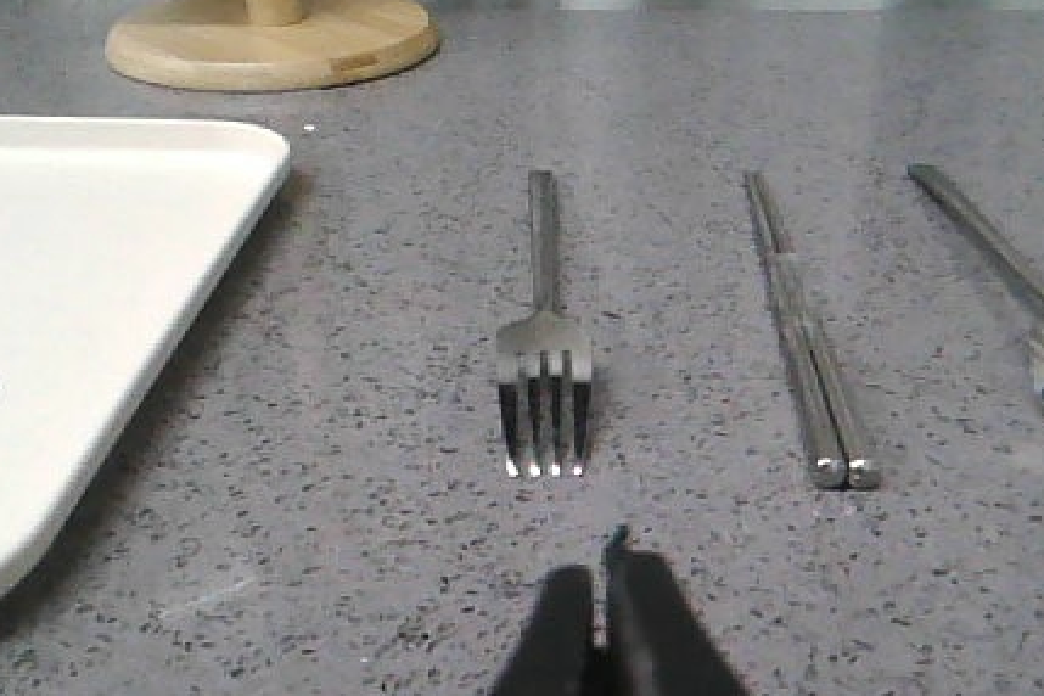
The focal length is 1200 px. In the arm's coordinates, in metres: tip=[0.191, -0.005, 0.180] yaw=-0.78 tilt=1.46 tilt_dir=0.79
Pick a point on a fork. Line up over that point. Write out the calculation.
Fork: pixel (541, 349)
Going straight down, the gripper lands: below the picture
Gap right in the picture ≈ -0.016 m
Gap up in the picture ≈ 0.167 m
Picture right, in the arm's axes = (cos(yaw), sin(yaw)) = (cos(-0.78), sin(-0.78)) = (0.711, -0.703)
Picture up, in the arm's axes = (-sin(yaw), cos(yaw)) = (0.703, 0.711)
Move = gap right × picture right + gap up × picture up = -0.016 × (0.711, -0.703) + 0.167 × (0.703, 0.711) = (0.106, 0.130) m
New position = tip + move = (0.191, -0.005) + (0.106, 0.130) = (0.297, 0.125) m
Distance to move = √(0.106² + 0.130²) = 0.168 m
Lined up before the move (within 0.02 m)? 0.168 ≥ 0.02, so no
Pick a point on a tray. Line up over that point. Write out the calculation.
Tray: pixel (18, 266)
Going straight down, the gripper lands: below the picture
Gap right in the picture ≈ -0.174 m
Gap up in the picture ≈ 0.234 m
Picture right, in the arm's axes = (cos(yaw), sin(yaw)) = (cos(-0.78), sin(-0.78)) = (0.711, -0.703)
Picture up, in the arm's axes = (-sin(yaw), cos(yaw)) = (0.703, 0.711)
Move = gap right × picture right + gap up × picture up = -0.174 × (0.711, -0.703) + 0.234 × (0.703, 0.711) = (0.041, 0.289) m
New position = tip + move = (0.191, -0.005) + (0.041, 0.289) = (0.232, 0.284) m
Distance to move = √(0.041² + 0.289²) = 0.292 m
Lined up before the move (within 0.02 m)? 0.292 ≥ 0.02, so no
